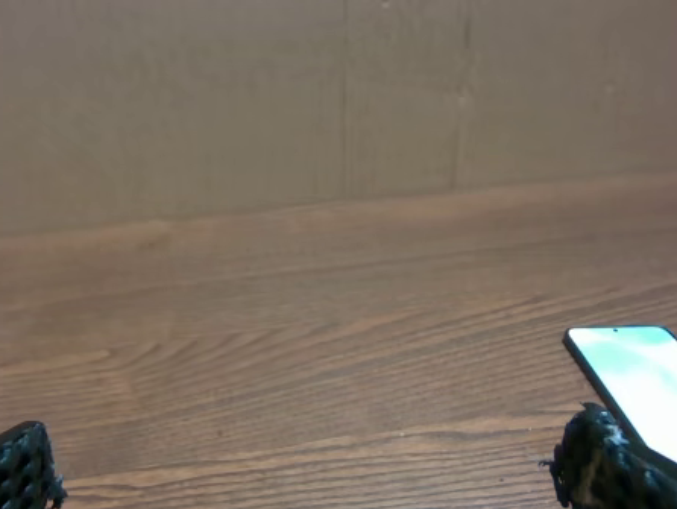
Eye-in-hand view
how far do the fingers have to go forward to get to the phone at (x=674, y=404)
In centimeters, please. 16.7 centimeters.
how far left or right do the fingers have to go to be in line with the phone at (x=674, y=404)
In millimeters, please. 236 millimeters to the right.
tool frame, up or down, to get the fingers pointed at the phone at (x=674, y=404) Down.
